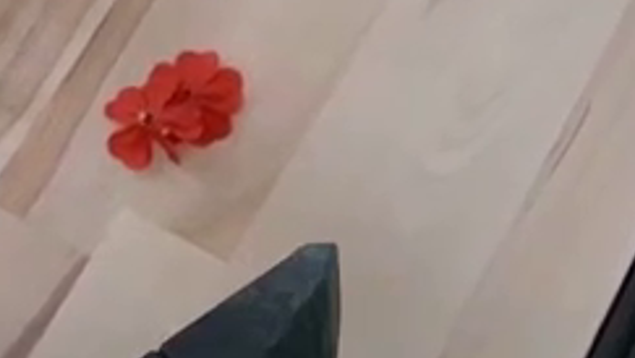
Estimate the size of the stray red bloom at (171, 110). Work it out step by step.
Actual size ≈ 5.4 cm
Opposite edges: (108, 142), (239, 76)
Size in the image = √((239 - 108)² + (142 - 76)²) = 147 px
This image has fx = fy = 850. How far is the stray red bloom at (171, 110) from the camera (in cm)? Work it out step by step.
Distance from the camera = focal length · actual size / size in the image = 850 · 5.4 / 147 = 31.2 cm
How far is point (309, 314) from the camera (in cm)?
8.9
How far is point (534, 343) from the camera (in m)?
0.334
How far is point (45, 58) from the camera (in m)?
0.316
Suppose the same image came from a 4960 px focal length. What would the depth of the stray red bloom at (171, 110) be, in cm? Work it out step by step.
Distance from the camera = focal length · actual size / size in the image = 4960 · 5.4 / 147 = 182.2 cm
